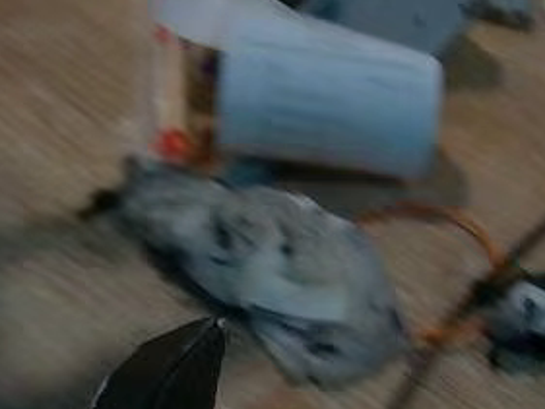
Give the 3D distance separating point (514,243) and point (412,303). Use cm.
Approximately 3.8 centimetres.
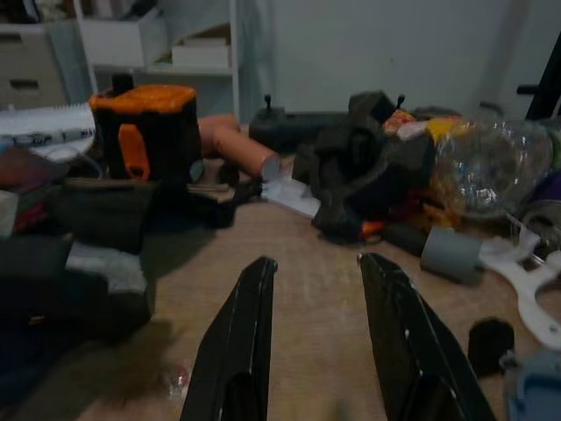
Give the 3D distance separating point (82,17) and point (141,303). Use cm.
Approximately 135.1 centimetres.
